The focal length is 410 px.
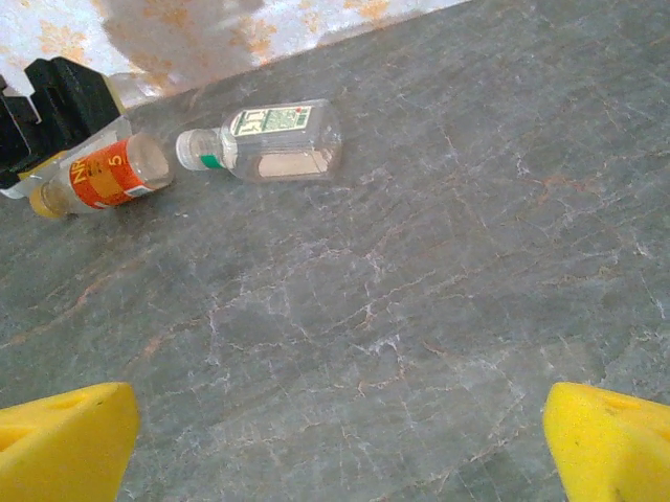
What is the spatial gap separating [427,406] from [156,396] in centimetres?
21.7

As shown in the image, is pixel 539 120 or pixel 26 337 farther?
pixel 26 337

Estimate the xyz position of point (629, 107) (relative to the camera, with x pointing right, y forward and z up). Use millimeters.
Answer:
(238, 332, 115)

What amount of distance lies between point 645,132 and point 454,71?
175mm

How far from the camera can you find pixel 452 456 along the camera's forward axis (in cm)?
25.2

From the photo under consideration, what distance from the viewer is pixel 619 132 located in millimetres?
324

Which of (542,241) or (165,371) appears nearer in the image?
(542,241)

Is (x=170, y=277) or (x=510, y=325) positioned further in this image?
(x=170, y=277)

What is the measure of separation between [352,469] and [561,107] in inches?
13.17

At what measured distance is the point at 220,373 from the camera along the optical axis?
1.066ft

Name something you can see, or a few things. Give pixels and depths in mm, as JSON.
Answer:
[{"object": "green-and-white label", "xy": [272, 120], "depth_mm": 360}]

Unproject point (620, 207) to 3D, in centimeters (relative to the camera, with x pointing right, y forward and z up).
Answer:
(20.5, 29.5, 2.9)

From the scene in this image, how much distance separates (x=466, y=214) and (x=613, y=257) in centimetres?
10.5

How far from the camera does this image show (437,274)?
1.021ft

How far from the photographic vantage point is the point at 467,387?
0.880 feet

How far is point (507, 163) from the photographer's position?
340 mm

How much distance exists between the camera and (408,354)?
29.0 centimetres

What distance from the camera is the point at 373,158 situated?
0.384 m
